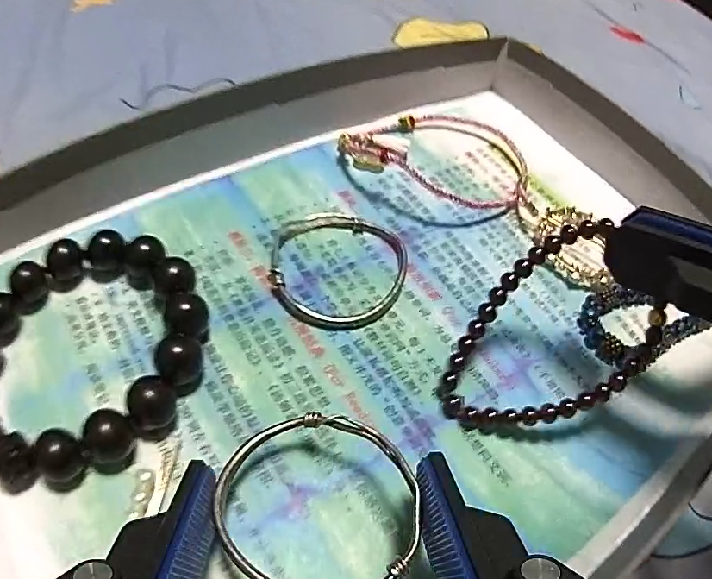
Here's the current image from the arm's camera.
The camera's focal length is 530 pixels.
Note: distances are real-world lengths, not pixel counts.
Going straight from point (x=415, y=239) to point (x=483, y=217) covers 1.3 inches.
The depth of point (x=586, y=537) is 5.0 inches.
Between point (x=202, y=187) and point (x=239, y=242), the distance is 1.3 inches.
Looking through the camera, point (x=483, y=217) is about 8.0 inches away.
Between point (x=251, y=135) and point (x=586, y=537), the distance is 7.1 inches.
